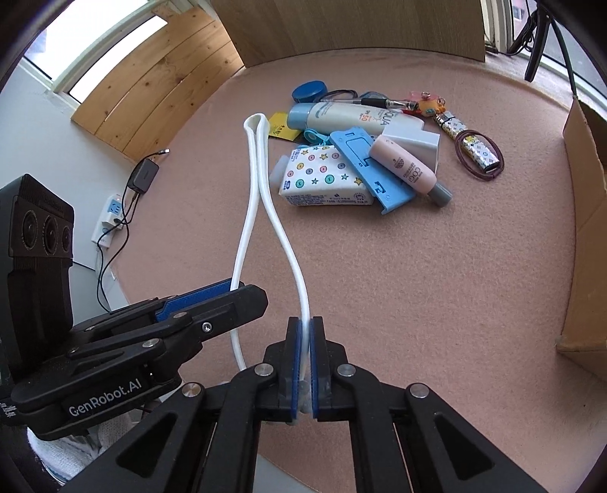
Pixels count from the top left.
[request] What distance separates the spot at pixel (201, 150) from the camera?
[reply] The spot at pixel (201, 150) sits about 33.5 centimetres away.
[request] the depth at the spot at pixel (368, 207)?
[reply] 18.3 centimetres or so.
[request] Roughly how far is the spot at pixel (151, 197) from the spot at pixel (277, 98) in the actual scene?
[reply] It comes to 29.0 centimetres.
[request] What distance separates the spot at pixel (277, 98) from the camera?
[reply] Around 30.2 centimetres.
